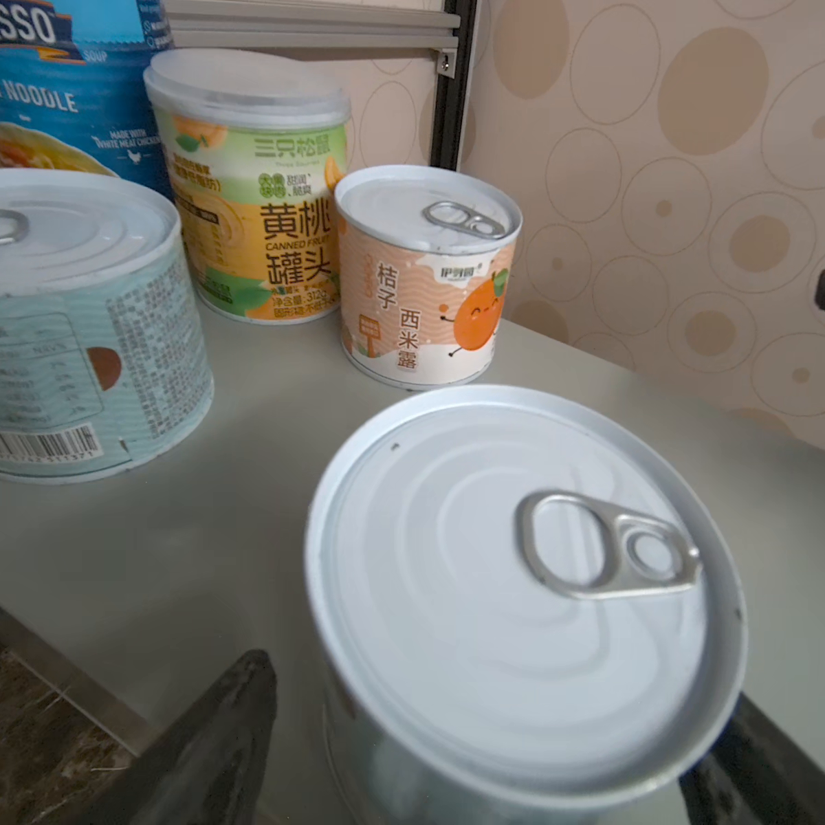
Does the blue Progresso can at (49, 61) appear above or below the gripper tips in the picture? Above.
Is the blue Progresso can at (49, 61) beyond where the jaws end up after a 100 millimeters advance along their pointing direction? Yes.
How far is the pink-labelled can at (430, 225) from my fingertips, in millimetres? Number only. 141
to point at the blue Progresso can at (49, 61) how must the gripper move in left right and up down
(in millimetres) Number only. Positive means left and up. 159, 121
